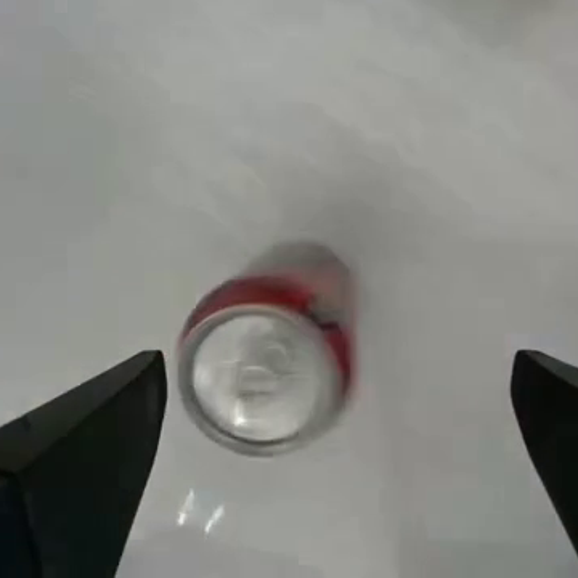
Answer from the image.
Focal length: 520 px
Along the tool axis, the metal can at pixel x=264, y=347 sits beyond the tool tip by 5.5 cm.
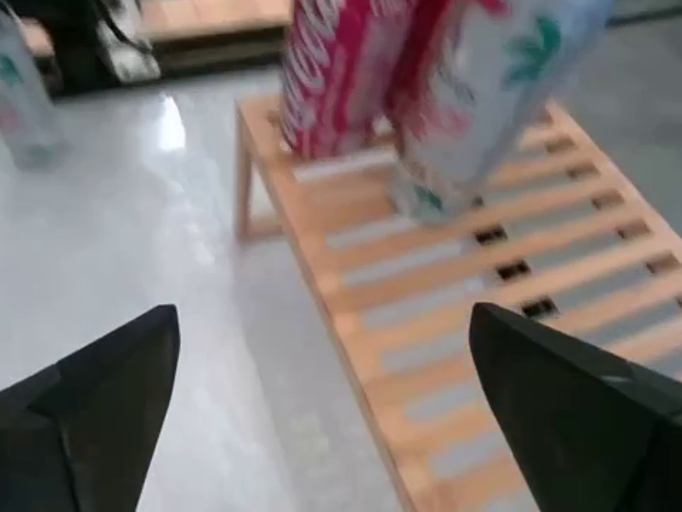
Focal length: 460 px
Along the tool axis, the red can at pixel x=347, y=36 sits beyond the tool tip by 16.3 cm.
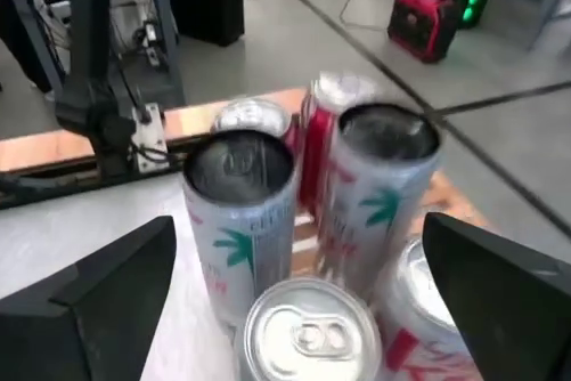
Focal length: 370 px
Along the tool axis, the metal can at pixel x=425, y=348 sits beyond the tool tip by 2.5 cm.
